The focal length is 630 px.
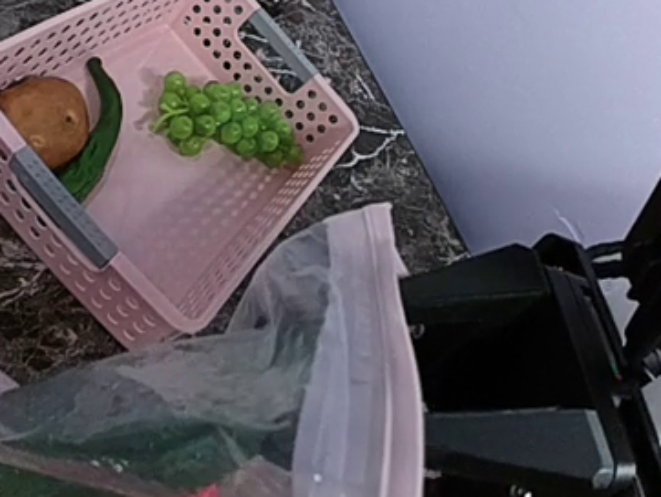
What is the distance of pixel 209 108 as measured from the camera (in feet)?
1.64

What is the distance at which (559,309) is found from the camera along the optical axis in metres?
0.17

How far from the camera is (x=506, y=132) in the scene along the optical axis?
779mm

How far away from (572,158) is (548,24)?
17.2 cm

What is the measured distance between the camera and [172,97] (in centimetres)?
49.4

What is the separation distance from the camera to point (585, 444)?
0.14 metres

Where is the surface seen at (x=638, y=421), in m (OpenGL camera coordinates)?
(0.084, -0.048, -0.154)

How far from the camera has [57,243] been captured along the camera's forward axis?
1.169 ft

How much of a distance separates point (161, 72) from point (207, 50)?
5.5 centimetres

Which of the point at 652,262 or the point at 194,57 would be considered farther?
the point at 194,57

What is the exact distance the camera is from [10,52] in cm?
33.7

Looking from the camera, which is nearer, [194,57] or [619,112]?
[194,57]

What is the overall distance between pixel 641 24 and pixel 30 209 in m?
0.67

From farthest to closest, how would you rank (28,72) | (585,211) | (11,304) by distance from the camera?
(585,211), (28,72), (11,304)

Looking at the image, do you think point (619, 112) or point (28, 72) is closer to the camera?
point (28, 72)

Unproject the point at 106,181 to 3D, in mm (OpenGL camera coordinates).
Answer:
(-165, 49, -441)

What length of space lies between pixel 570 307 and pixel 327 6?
2.361 ft

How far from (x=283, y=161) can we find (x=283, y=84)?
5.38 inches

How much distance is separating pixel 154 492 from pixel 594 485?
0.14m

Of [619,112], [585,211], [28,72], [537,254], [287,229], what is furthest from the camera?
[585,211]

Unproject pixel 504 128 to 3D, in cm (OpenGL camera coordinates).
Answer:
(22.4, 15.6, -78.0)

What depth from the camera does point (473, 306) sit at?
0.544ft

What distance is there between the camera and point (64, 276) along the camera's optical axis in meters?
0.38
